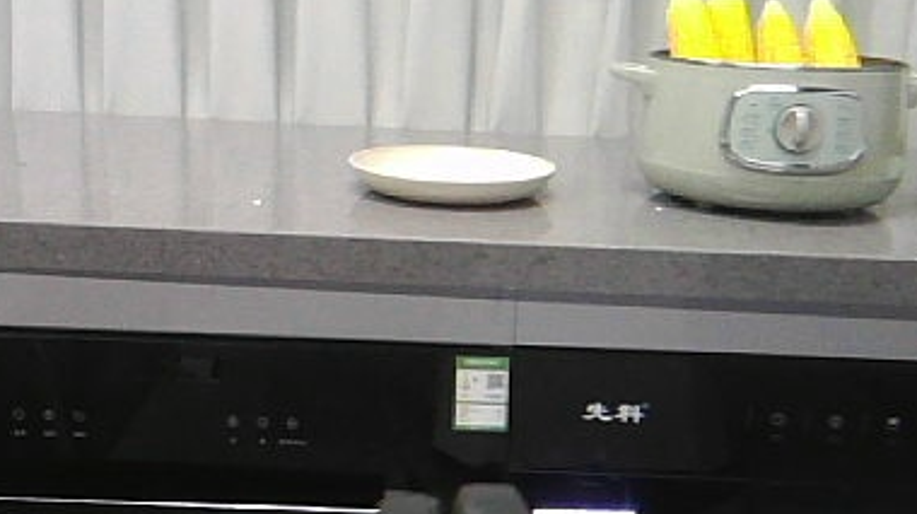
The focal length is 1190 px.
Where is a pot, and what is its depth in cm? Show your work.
Position in the image: (763, 136)
Opposite edges: (641, 128), (906, 137)
Apparent size = sqrt((906 - 641)^2 + (137 - 128)^2) = 265 px
Actual size ≈ 23.2 cm
Depth = focal length * actual size / apparent size = 1190 * 23.2 / 265 = 104.2 cm
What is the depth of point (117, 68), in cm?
154.1
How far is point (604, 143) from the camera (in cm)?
148.5
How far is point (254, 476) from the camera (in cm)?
100.1
